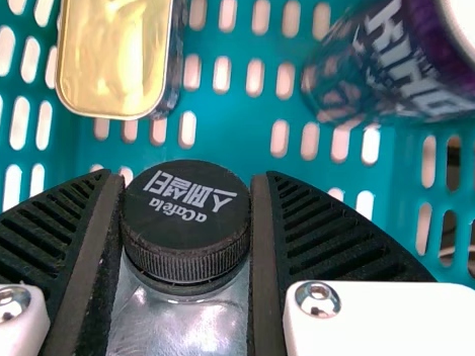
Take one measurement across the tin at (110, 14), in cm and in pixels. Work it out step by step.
Real size ≈ 6.3 cm
Edge pixels: (62, 10), (185, 21)
Size in the image = sqrt((185 - 62)^2 + (21 - 10)^2) = 123 px
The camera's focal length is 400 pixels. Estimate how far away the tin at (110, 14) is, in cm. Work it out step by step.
Depth = focal length * real size / size in the image = 400 * 6.3 / 123 = 20.5 cm
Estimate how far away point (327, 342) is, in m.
0.059
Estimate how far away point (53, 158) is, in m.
0.220
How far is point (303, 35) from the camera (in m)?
0.233
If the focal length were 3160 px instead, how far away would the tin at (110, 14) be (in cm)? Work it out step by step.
Depth = focal length * real size / size in the image = 3160 * 6.3 / 123 = 161.9 cm
